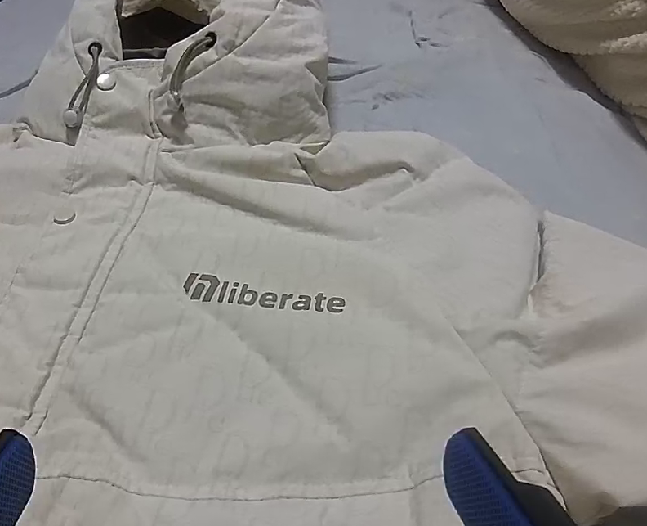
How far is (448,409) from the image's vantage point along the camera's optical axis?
0.21 m

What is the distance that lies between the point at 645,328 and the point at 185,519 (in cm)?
27.3

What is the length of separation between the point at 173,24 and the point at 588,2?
0.51 meters

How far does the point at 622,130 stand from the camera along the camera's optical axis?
0.54 meters

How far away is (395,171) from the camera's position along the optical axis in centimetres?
33.8

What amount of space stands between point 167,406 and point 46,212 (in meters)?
0.18

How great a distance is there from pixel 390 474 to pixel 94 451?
12.7 centimetres

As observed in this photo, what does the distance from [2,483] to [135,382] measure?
140 mm

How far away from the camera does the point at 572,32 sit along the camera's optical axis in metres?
0.59

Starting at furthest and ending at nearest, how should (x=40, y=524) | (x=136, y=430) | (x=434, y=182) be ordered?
(x=434, y=182) > (x=136, y=430) > (x=40, y=524)

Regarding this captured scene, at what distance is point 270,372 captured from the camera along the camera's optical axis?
0.749ft

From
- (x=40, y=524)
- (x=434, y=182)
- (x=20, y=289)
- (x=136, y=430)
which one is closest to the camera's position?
(x=40, y=524)

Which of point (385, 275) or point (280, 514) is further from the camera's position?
point (385, 275)

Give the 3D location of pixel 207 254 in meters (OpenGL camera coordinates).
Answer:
(-0.065, 0.005, -0.281)

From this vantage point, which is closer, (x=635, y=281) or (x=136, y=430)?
(x=136, y=430)

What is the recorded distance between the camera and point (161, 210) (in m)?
0.31

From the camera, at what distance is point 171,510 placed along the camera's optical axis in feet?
0.57

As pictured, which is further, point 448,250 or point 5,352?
point 448,250

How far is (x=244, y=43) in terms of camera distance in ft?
1.13

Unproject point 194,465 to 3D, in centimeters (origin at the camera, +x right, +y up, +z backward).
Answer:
(-5.2, -8.4, -19.2)

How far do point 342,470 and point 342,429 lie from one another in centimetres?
1.9

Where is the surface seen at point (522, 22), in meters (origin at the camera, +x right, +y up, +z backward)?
(0.337, 0.390, -0.713)

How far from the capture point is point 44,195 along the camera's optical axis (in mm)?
313
